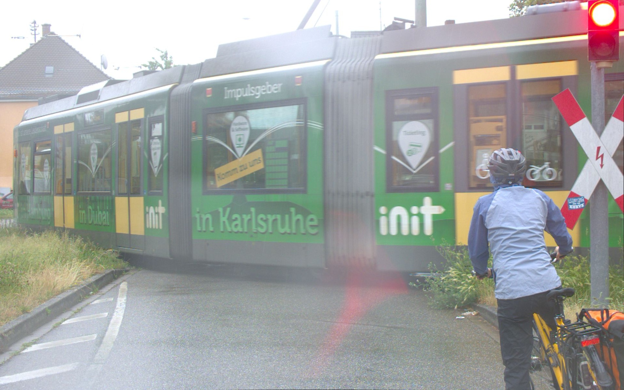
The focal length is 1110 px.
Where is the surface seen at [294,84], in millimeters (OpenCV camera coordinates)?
(-210, -1420, 14964)

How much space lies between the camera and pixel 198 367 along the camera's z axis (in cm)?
885

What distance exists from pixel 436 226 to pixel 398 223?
1.77 ft

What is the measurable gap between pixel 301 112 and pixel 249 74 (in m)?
1.38

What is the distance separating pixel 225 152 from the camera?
15.8 meters

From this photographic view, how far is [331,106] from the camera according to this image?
1461 cm

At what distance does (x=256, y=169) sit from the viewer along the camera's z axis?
15.8 metres

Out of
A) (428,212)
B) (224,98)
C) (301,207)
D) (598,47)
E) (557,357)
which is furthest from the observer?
(224,98)

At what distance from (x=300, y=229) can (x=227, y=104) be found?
7.93 ft

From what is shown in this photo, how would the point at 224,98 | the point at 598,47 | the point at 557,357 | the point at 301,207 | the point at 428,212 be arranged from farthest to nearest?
the point at 224,98
the point at 301,207
the point at 428,212
the point at 598,47
the point at 557,357

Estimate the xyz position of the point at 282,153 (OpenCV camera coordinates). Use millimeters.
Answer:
(-383, -521, 15384)

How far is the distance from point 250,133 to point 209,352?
6.87m

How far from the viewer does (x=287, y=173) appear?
15.2 meters

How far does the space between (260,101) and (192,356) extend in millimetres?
7032

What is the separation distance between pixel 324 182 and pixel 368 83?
1461mm

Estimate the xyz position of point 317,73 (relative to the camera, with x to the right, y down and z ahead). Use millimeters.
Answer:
(94, -1541, 14711)

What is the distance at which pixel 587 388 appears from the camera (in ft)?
18.7

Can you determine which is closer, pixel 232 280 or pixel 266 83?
pixel 266 83

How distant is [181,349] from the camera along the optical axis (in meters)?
9.79

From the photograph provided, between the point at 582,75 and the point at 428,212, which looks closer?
the point at 582,75

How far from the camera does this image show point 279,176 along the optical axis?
15311 millimetres

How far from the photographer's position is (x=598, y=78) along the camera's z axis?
41.0 feet

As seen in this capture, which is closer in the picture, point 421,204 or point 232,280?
point 421,204
